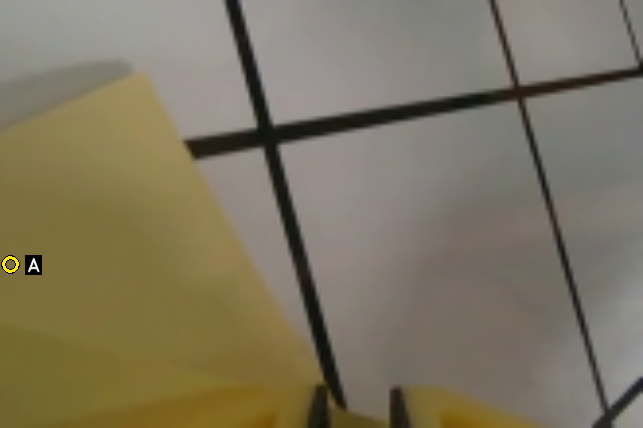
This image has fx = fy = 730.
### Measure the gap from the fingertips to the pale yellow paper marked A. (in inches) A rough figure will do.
2 inches

